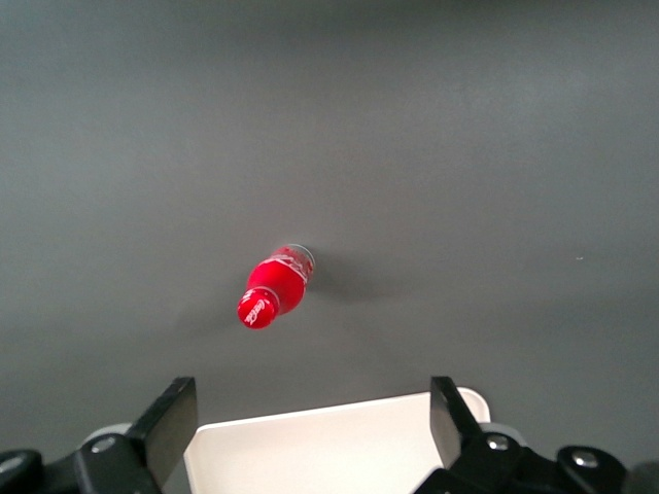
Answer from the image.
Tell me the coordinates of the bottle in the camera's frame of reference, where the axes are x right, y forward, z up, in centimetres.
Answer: [-4.7, 33.7, -2.8]
